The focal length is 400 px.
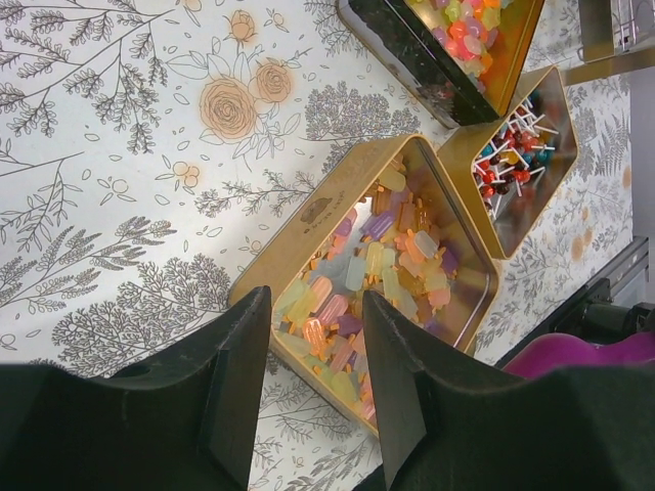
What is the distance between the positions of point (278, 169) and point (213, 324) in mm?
199

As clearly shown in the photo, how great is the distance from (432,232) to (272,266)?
0.566 feet

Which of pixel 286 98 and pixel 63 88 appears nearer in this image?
pixel 63 88

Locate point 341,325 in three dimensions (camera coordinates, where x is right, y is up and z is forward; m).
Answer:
(0.017, -0.060, 0.318)

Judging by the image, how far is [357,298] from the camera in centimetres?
33.3

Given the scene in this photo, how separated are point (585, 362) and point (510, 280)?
0.201 meters

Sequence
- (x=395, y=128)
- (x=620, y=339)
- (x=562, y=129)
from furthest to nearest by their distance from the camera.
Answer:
(x=620, y=339)
(x=562, y=129)
(x=395, y=128)

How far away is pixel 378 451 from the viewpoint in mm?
374

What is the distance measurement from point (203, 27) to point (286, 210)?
129 mm

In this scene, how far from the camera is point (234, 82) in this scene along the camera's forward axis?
0.263m

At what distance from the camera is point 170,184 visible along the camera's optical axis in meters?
0.245

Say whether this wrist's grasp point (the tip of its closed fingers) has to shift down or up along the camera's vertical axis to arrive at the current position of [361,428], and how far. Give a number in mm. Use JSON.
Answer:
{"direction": "down", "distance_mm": 143}

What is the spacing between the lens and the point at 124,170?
229mm

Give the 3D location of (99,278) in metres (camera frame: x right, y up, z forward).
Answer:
(-0.125, -0.017, 0.226)

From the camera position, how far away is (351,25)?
31.0 cm

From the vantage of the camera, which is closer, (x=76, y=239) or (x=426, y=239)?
(x=76, y=239)

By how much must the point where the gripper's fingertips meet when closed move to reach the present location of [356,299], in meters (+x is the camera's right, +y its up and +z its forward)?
(0.032, -0.023, 0.182)

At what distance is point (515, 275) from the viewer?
494 millimetres

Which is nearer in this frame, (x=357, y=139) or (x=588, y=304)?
(x=357, y=139)

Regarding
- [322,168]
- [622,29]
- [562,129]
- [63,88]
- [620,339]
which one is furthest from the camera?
[622,29]

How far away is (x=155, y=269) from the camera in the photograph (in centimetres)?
24.3

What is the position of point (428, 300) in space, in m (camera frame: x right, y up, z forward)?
(0.102, -0.048, 0.375)

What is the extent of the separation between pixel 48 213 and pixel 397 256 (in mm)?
255

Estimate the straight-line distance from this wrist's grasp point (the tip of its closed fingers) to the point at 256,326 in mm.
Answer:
37

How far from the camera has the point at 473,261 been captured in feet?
1.237

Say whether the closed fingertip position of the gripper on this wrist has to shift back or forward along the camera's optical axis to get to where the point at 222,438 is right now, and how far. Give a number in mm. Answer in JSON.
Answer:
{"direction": "back", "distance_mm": 72}

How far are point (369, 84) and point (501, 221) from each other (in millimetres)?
216
